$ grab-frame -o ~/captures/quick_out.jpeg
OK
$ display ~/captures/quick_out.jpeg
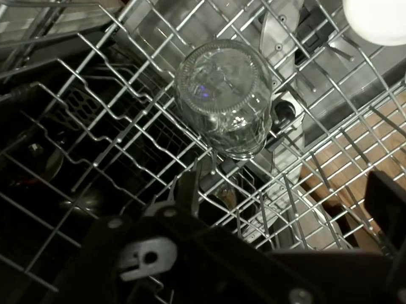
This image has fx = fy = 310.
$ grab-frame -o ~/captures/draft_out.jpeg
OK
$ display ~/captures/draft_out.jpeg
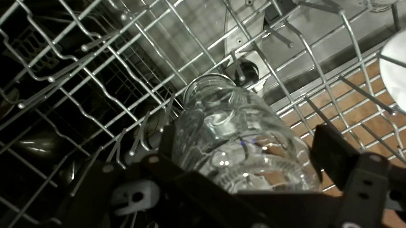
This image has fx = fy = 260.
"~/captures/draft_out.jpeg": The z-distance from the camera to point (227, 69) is 12.2 inches.
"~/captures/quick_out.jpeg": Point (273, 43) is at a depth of 14.4 inches.
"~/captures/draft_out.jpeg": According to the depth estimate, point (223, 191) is 3.5 inches from the camera.
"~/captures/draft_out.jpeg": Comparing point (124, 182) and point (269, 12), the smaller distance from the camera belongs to point (124, 182).
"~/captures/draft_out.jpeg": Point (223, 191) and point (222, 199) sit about 0.2 inches from each other.
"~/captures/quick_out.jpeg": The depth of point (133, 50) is 29.9 inches.
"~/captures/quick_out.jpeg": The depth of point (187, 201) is 5.0 inches.
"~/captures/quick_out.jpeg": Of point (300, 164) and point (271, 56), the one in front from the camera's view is point (271, 56).
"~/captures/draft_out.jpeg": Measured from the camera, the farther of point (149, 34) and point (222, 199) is point (149, 34).
